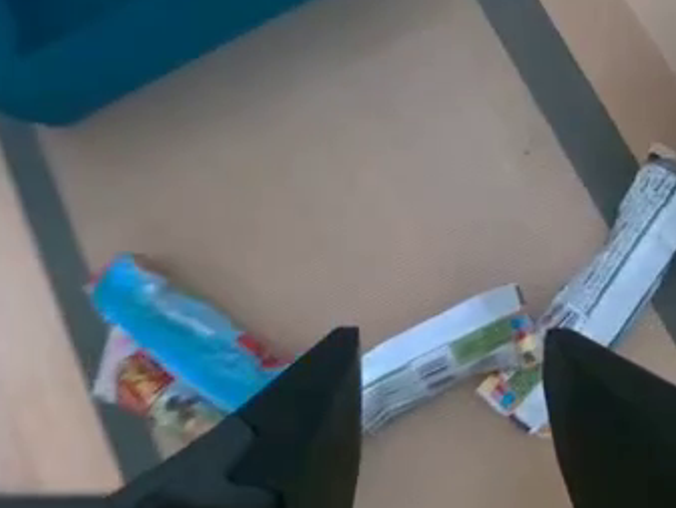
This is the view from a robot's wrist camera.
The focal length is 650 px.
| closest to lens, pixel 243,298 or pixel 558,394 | pixel 558,394 |
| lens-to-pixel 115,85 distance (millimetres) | 352 |
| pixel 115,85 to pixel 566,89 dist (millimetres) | 233 |
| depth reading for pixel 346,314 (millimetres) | 317 |
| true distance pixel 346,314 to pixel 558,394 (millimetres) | 226 |
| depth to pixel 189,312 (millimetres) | 315 |
